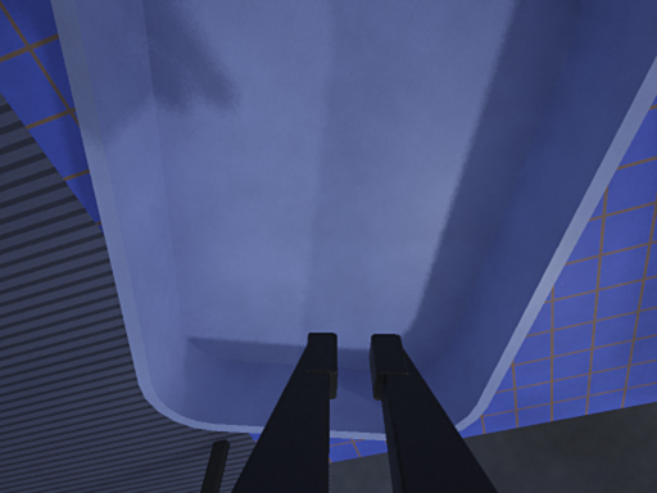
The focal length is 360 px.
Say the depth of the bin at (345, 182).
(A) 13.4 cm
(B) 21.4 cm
(B)
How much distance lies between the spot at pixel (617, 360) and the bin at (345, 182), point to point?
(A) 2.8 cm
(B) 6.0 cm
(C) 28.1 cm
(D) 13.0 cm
(C)
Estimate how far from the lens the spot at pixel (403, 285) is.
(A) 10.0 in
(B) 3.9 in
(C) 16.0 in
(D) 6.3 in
(A)
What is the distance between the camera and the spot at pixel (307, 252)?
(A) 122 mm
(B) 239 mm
(B)
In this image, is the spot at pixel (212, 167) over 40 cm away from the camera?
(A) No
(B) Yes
(A)
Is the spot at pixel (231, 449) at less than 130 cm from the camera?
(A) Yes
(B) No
(B)
